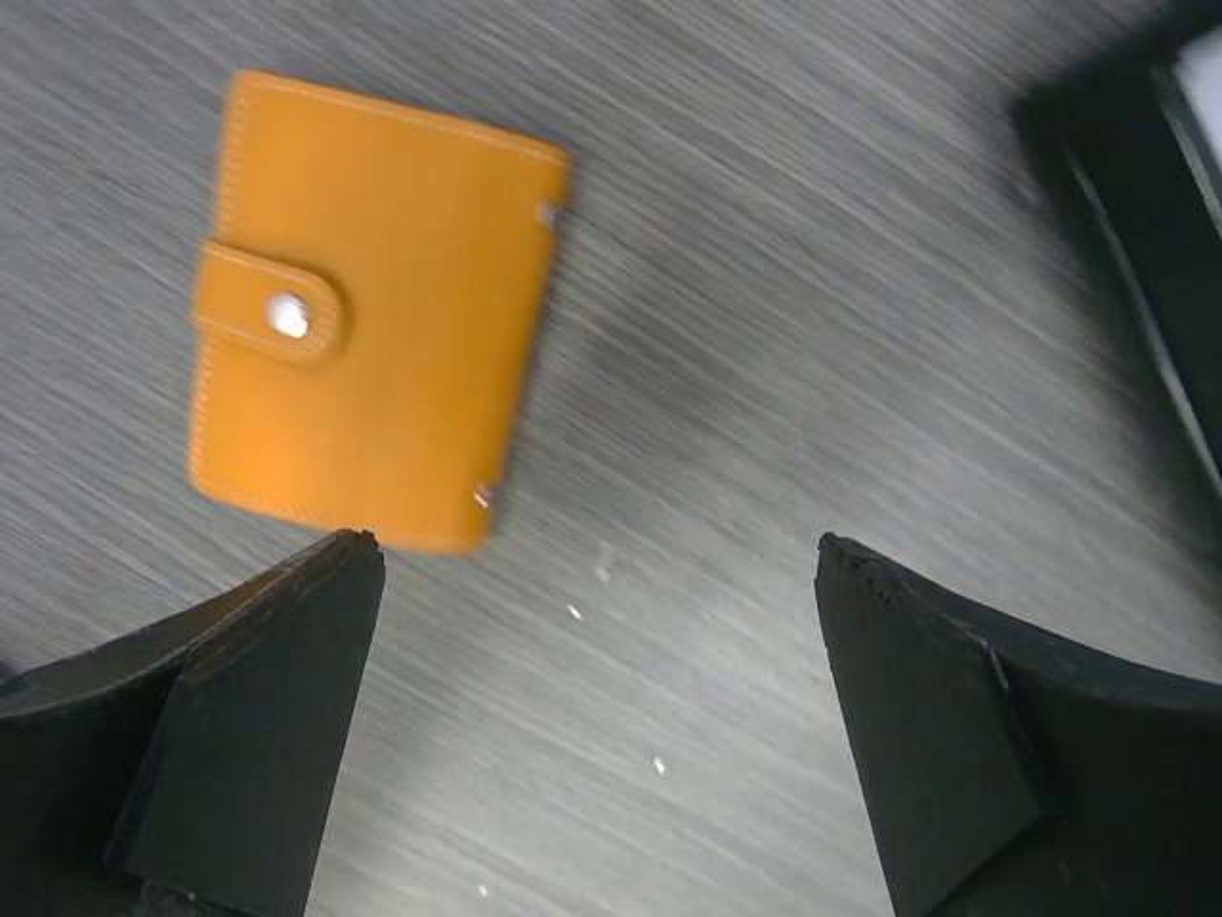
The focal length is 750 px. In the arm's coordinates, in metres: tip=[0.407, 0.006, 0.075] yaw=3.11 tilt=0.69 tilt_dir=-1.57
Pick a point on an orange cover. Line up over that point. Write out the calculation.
Orange cover: at (375, 262)
Spot straight below the gripper: (604, 488)
Error right in the picture ≈ -0.055 m
Error up in the picture ≈ 0.059 m
Picture right, in the arm's axes = (cos(yaw), sin(yaw)) = (cos(3.11), sin(3.11)) = (-1.000, 0.032)
Picture up, in the arm's axes = (-sin(yaw), cos(yaw)) = (-0.032, -1.000)
Move = error right × picture right + error up × picture up = -0.055 × (-1.000, 0.032) + 0.059 × (-0.032, -1.000) = (0.053, -0.061) m
New position = tip + move = (0.407, 0.006) + (0.053, -0.061) = (0.460, -0.055) m
Distance to move = √(0.053² + (-0.061)²) = 0.081 m
Lined up to begin with (within 0.02 m)? 0.081 ≥ 0.02, so no
